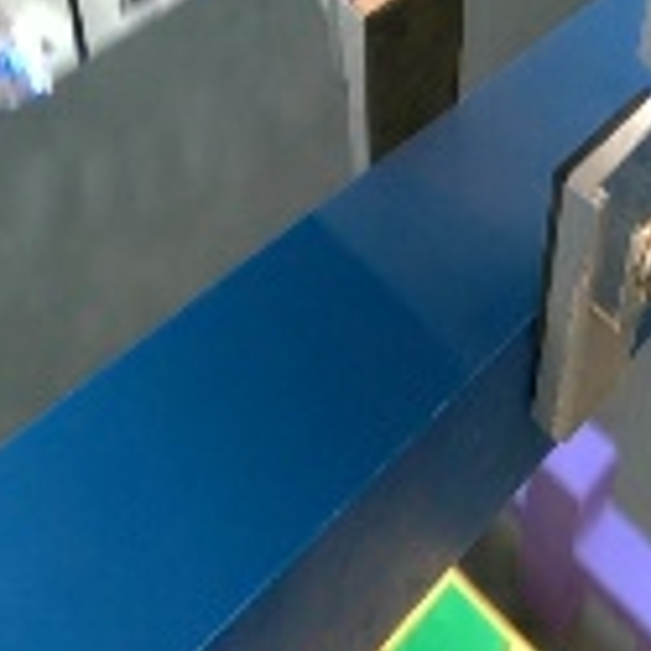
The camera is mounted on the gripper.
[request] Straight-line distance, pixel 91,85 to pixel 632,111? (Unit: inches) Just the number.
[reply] 14.9
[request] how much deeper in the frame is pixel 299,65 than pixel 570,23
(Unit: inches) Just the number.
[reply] 13.1
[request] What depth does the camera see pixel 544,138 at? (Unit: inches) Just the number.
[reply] 6.6
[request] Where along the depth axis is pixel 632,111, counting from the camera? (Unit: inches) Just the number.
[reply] 5.0
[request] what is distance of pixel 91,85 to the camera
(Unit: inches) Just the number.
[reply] 18.1
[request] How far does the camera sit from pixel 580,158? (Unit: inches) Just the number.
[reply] 4.9
